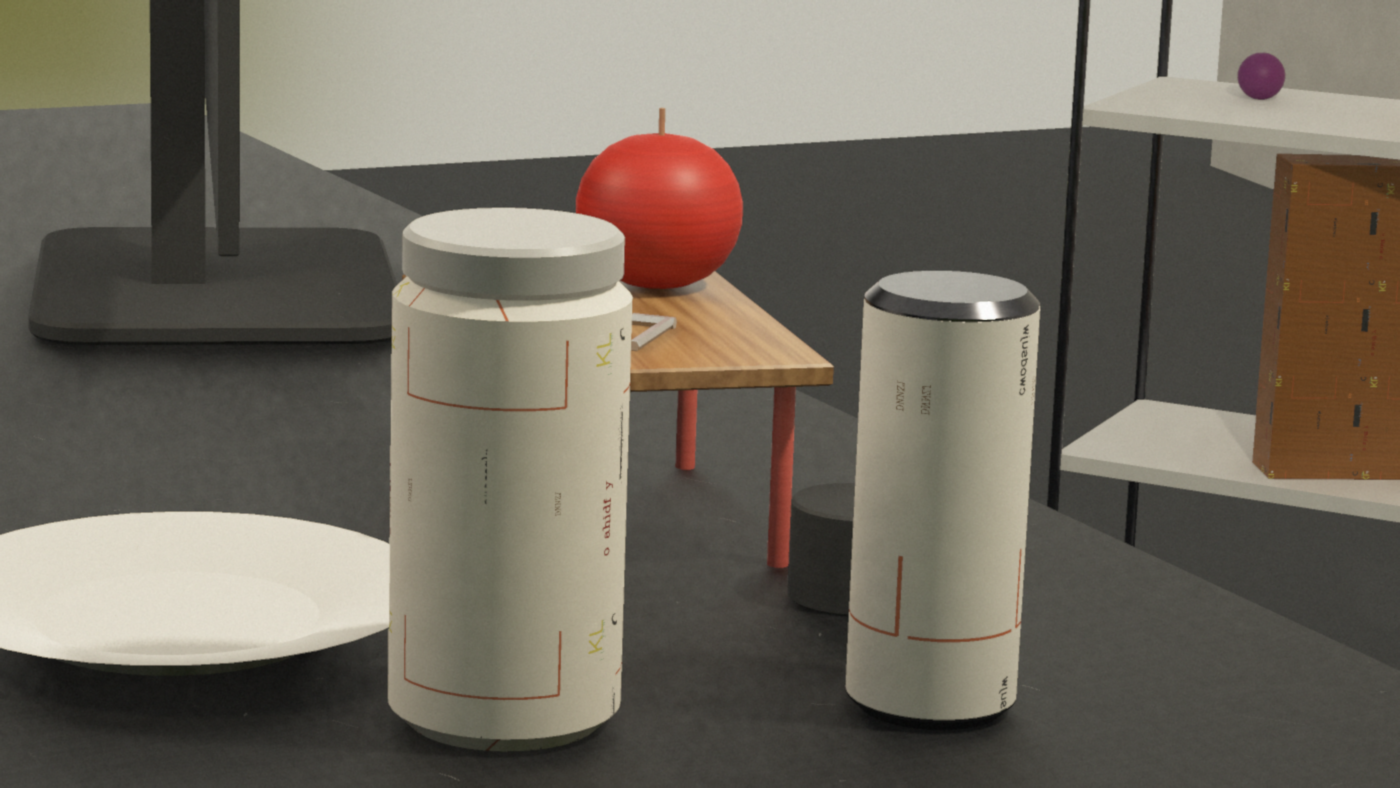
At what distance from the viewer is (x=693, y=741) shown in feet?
3.178

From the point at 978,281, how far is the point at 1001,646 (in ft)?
0.366

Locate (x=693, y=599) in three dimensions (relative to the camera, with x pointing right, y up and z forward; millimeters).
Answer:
(-2, -70, 1104)

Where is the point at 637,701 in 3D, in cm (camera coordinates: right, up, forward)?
(-1.9, -9.6, 100.1)

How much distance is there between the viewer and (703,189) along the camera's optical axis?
1.196 metres

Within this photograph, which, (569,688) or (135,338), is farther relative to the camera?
(135,338)

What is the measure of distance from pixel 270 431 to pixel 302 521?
17.8cm

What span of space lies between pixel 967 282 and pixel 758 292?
407.4 cm

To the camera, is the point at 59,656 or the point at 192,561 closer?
the point at 59,656

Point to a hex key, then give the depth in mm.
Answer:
(653, 332), 1139 mm

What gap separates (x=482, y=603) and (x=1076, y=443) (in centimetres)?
204.1

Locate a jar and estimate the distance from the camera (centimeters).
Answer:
(508,477), 92.8 centimeters

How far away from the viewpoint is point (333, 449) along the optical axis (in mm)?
1275

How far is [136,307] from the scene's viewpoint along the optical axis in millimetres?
1462

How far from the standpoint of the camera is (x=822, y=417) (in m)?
1.351

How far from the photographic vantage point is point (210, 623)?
104.8 centimetres

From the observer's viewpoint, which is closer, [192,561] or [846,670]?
[846,670]

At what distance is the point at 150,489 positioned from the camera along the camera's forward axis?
3.975 ft

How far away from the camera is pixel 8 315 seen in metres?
1.481
